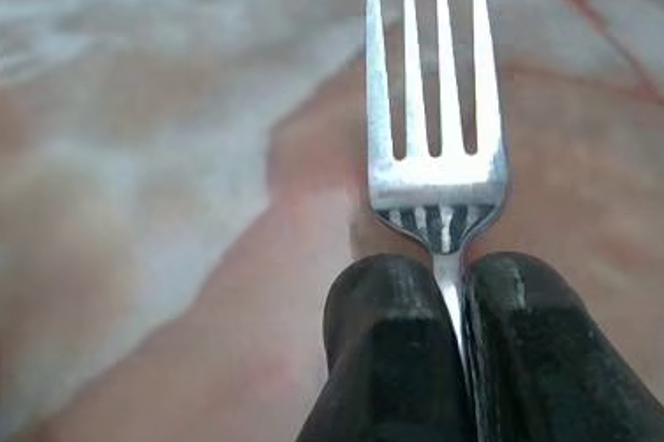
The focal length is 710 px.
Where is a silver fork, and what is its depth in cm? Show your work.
Location: (441, 199)
Edges: (368, 160), (505, 157)
Apparent span = sqrt((505 - 368)^2 + (160 - 157)^2) = 137 px
Physical span ≈ 2.6 cm
Distance from the camera = focal length * physical span / apparent span = 710 * 2.6 / 137 = 13.5 cm
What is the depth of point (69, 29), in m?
0.17
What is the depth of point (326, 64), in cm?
16.6
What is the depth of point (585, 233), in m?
0.14
